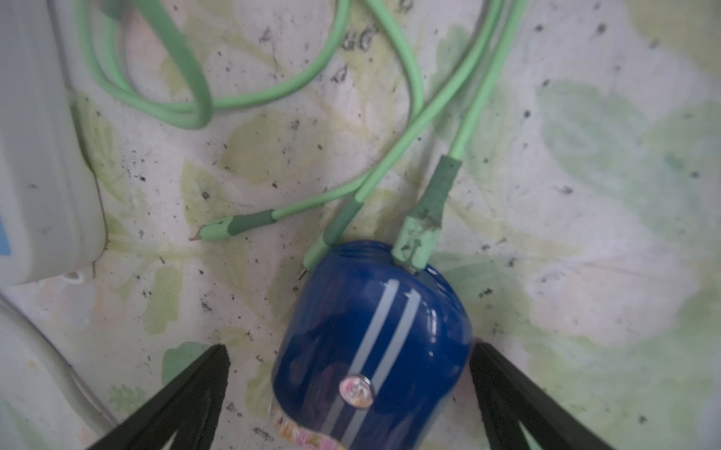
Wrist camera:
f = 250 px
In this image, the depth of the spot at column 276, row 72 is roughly nine centimetres.
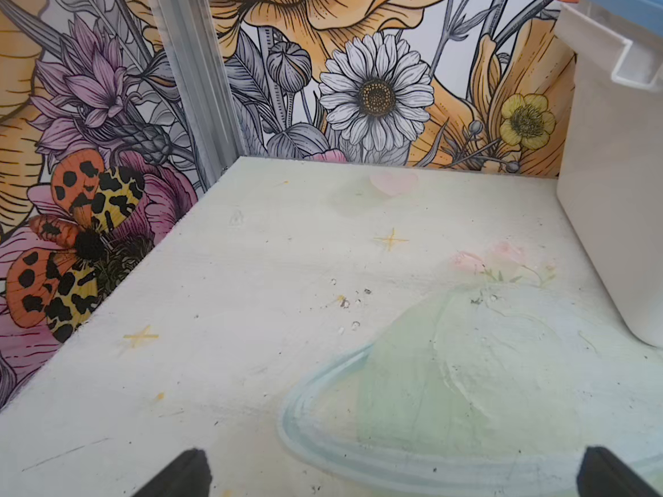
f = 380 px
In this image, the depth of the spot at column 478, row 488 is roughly seventeen centimetres.
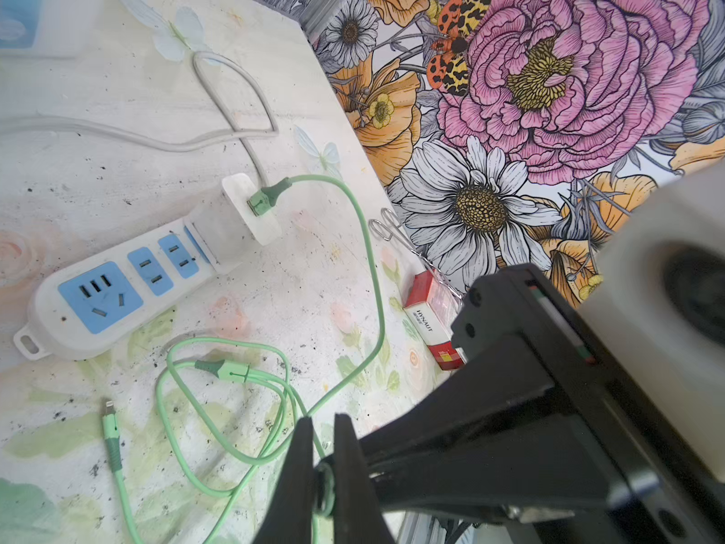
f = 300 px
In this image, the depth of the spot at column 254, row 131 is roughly thirty-seven centimetres.
